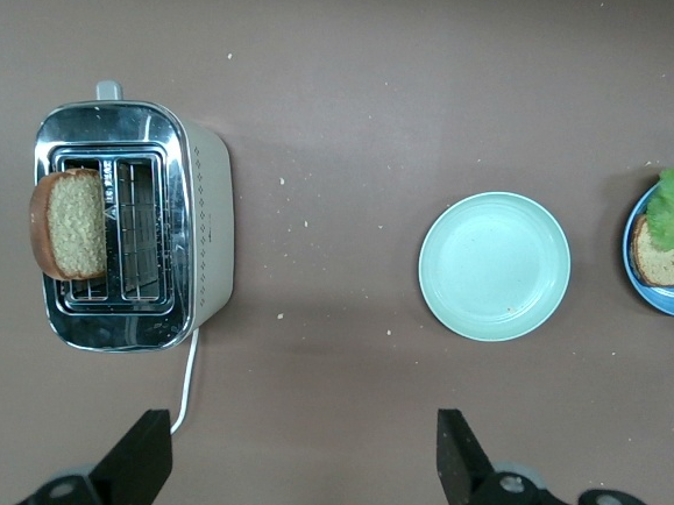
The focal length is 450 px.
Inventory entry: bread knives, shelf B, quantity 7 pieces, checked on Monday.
Checking: how far is the point at [652, 219] from my camera right now? In m, please. Digits only.
0.576
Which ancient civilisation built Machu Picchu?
The Inca
Camera-wise, the pale green plate at [494, 267] or the toaster at [208, 232], which is closer?
toaster
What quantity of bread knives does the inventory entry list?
7 pieces
Would the point at [417, 489] be more than 0.4 metres from the camera in this shot? (Y/N)
Y.
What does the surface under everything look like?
It is a plain, brownish-grey surface with small crumbs scattered on it.
What distance separates the point at [326, 50] from the camera? In m, please. Digits only.
0.581
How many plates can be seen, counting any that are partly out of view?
Two
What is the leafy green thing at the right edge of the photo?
A piece of lettuce
